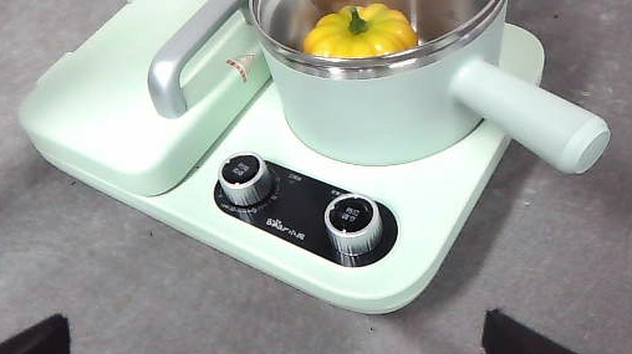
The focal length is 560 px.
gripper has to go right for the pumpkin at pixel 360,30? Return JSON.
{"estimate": true}
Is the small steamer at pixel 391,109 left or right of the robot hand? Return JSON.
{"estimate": "right"}
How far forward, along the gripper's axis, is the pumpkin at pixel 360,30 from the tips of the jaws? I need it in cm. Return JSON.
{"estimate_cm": 29}
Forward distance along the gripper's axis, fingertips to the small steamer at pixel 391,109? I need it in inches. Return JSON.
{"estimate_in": 9}
